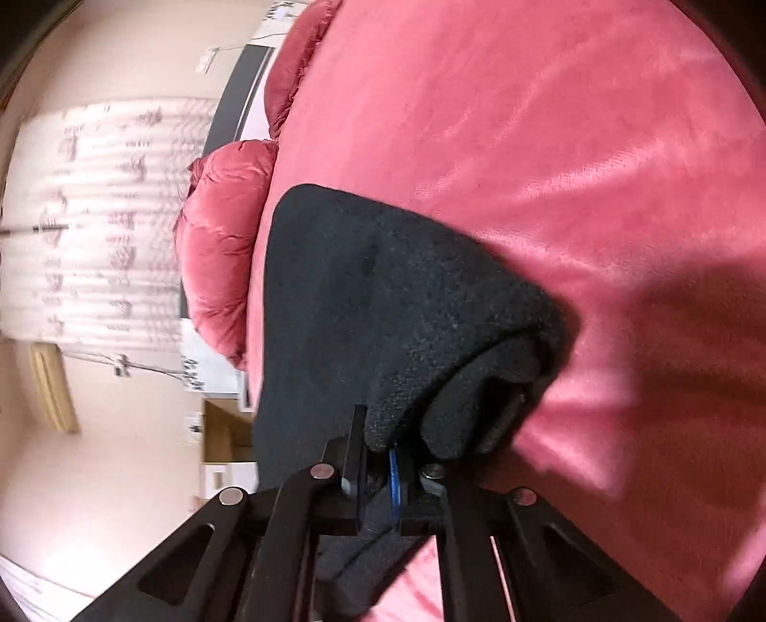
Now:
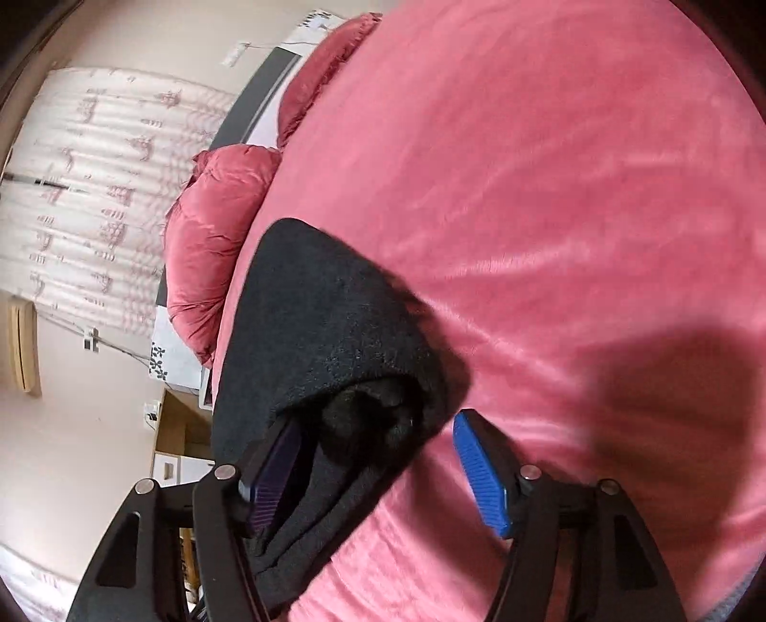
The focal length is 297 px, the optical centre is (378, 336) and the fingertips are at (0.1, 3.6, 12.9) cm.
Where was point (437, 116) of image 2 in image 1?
[445, 45]
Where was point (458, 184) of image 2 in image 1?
[495, 103]
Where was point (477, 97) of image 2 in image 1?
[485, 17]
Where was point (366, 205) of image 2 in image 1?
[386, 151]
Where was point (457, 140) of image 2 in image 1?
[478, 61]
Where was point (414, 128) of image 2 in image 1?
[422, 64]
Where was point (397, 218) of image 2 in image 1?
[429, 154]
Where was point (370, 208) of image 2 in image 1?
[392, 152]
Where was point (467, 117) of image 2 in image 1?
[482, 37]
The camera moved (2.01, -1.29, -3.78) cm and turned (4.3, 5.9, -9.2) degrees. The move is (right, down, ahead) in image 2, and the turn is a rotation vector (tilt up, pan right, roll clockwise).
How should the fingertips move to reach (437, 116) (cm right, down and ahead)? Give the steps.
Match in image 1: (445, 45)
Lens distortion: too large to triangulate
Depth by eye ≈ 19.3 cm
Right of the camera ≈ 4.9 cm
Down from the camera ≈ -18.3 cm
Offset = (right, down, depth) - fingertips = (4.9, -18.3, 19.3) - (0.1, 3.6, 12.9) = (4.8, -21.9, 6.4) cm
Between the fingers? no
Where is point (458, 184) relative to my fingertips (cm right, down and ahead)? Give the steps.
Match in image 1: (495, 103)
Lens distortion: too large to triangulate
Depth by eye ≈ 16.1 cm
Right of the camera ≈ 4.9 cm
Down from the camera ≈ -9.3 cm
Offset = (right, down, depth) - fingertips = (4.9, -9.3, 16.1) - (0.1, 3.6, 12.9) = (4.8, -12.9, 3.2) cm
Between the fingers? no
